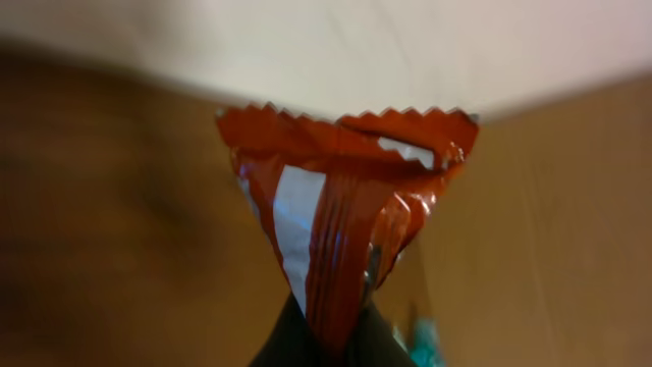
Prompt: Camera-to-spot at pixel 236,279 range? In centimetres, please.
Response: 26.7

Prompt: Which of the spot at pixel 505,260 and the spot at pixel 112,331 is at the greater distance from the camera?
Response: spot at pixel 505,260

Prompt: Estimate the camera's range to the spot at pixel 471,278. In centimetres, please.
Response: 51.5

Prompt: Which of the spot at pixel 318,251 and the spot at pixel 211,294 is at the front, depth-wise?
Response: spot at pixel 318,251

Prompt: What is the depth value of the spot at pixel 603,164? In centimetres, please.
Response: 41.6

